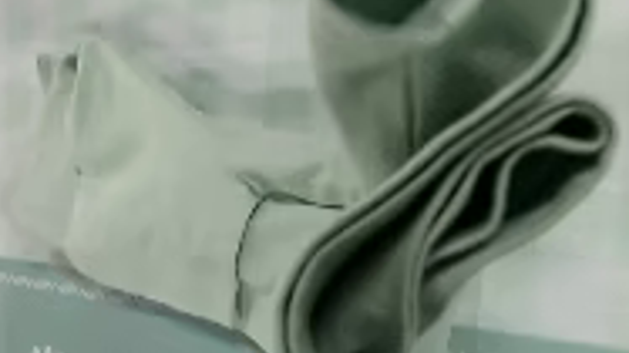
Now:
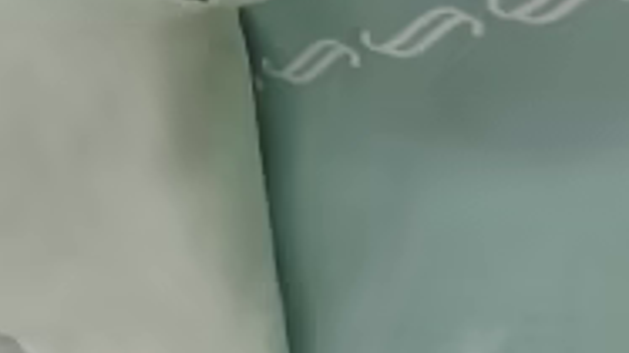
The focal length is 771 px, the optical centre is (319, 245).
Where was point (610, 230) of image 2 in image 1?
out of view
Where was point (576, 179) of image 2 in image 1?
out of view
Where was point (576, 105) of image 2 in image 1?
out of view
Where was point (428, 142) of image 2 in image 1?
out of view
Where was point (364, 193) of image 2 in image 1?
out of view
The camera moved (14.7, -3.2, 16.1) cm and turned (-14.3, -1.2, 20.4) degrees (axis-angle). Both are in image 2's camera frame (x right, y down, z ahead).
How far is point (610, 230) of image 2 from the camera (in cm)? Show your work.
Same point in image 1: out of view, so can't triangulate
Estimated depth ≈ 17.7 cm
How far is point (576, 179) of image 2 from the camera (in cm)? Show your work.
Same point in image 1: out of view, so can't triangulate
Estimated depth ≈ 17.8 cm
